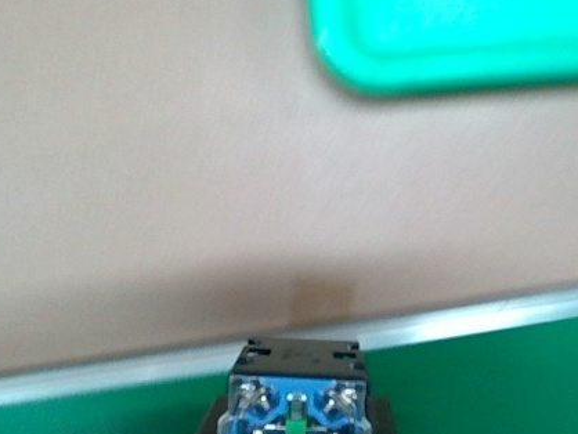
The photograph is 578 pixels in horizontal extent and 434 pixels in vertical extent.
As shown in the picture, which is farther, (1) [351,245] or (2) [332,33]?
(1) [351,245]

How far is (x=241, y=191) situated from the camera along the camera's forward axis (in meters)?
0.251

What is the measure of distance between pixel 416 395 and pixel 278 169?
120mm

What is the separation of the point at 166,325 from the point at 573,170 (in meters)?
0.204

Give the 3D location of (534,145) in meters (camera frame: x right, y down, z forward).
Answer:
(0.114, -0.033, 0.240)

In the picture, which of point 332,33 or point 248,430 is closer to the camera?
point 248,430

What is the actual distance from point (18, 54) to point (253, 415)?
0.688 ft

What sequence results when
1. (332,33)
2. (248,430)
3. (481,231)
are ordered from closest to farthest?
(248,430) < (332,33) < (481,231)

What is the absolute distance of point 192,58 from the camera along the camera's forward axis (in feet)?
0.821

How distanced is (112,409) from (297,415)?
87 millimetres

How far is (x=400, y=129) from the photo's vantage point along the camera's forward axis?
0.244 m

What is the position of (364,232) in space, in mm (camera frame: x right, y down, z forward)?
(35, 8, 248)

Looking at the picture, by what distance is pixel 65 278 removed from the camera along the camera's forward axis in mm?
259

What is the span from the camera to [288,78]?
0.247m

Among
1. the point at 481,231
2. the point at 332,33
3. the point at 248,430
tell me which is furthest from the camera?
the point at 481,231

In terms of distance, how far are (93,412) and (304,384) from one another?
9.4cm

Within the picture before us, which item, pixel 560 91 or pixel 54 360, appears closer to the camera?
pixel 560 91

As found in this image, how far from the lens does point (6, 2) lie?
255 millimetres

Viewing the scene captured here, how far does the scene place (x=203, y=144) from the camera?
9.90 inches

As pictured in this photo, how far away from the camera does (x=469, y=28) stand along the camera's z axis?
23.9cm

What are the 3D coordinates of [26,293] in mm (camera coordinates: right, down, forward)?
(-122, 36, 260)

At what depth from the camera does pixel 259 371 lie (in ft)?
0.427
